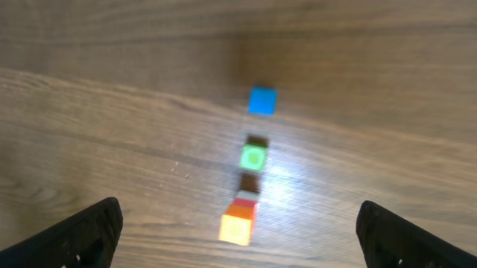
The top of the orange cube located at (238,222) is 0.075 m above the work surface.
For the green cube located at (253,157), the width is 0.027 m.
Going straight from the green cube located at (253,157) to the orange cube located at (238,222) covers 0.071 m.
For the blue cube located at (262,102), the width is 0.027 m.
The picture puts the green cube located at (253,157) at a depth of 0.264 m.
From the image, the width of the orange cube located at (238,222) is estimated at 0.030 m.
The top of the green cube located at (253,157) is 0.029 m above the work surface.
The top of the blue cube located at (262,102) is 0.025 m above the work surface.
